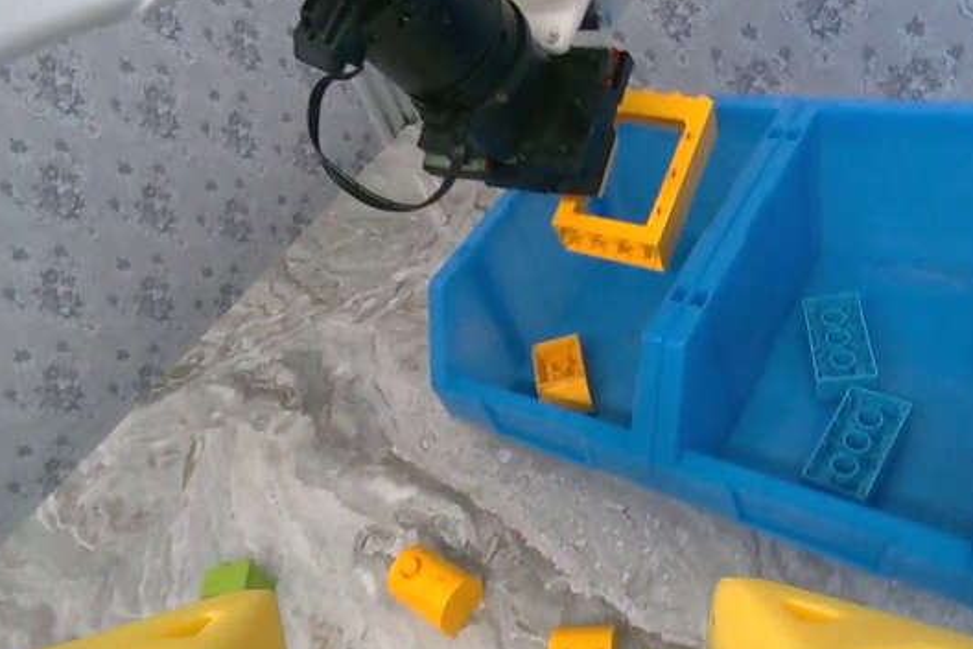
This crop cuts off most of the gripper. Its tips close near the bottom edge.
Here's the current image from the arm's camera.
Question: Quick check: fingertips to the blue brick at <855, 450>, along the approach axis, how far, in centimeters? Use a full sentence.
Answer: In the pointing direction, the distance still to close between the jaws and the blue brick at <855, 450> is 23.8 centimeters.

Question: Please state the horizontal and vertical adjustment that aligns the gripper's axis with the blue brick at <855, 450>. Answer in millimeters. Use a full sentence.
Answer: The sideways and vertical offset from the gripper's axis to the blue brick at <855, 450> is 189 millimeters to the right and 133 millimeters down.

